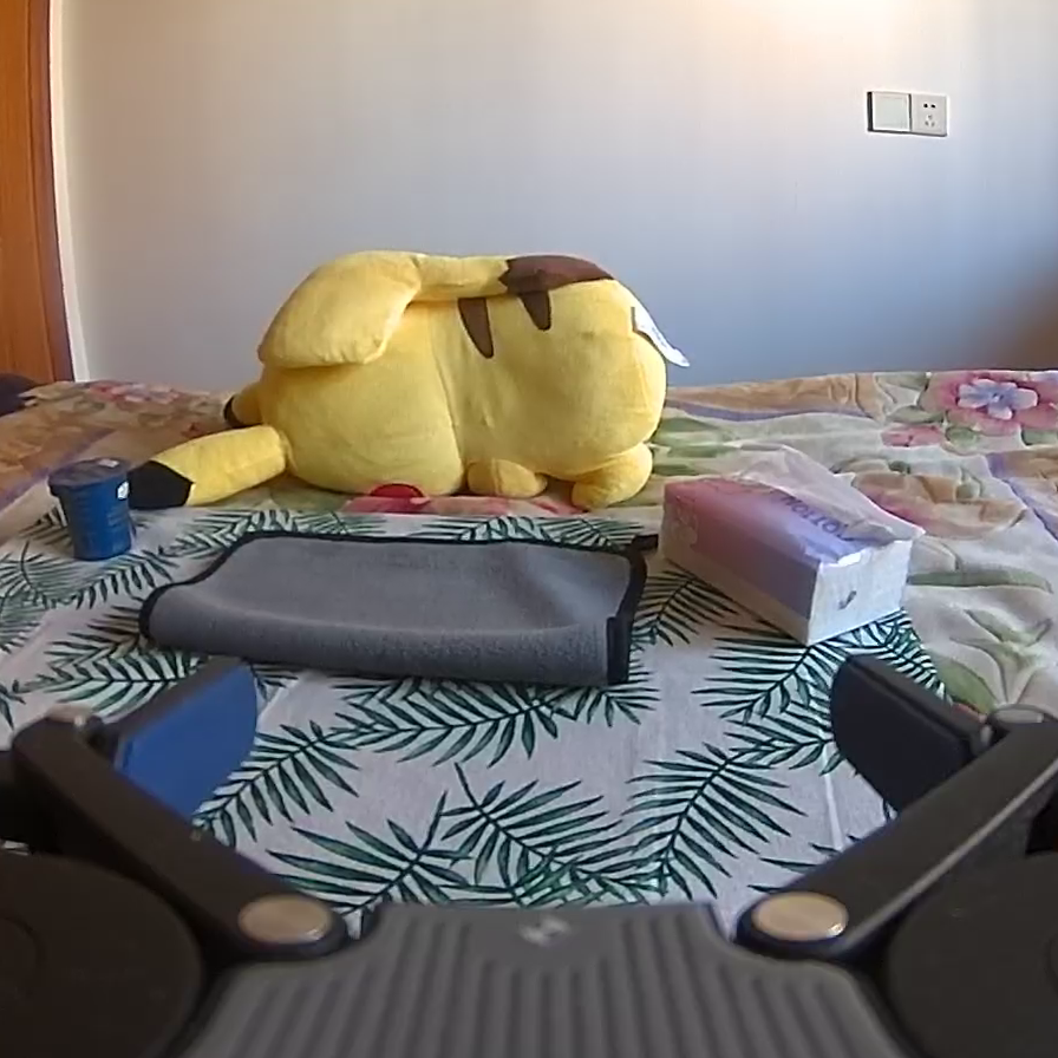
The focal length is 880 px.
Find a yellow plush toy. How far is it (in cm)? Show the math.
Location: (435, 373)
Edge pixels: (407, 253), (407, 484)
Apparent size = 484 - 253 = 231 px
Physical size: about 20.2 cm
Depth = focal length * physical size / apparent size = 880 * 20.2 / 231 = 77.0 cm
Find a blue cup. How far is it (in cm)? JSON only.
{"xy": [93, 490], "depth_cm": 56.0}
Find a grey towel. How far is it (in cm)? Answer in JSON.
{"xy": [533, 613], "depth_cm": 48.0}
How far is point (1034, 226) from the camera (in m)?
1.491
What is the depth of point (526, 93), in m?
1.558
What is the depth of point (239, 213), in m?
1.692
